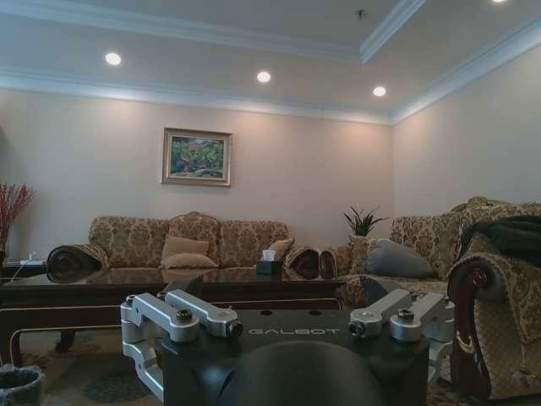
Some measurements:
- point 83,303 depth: 5.0ft.
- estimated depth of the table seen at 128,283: 5.1ft.
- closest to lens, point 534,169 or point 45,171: Point 534,169.
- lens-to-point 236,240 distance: 11.6ft.
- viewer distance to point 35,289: 4.8ft.
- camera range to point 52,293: 4.9ft.
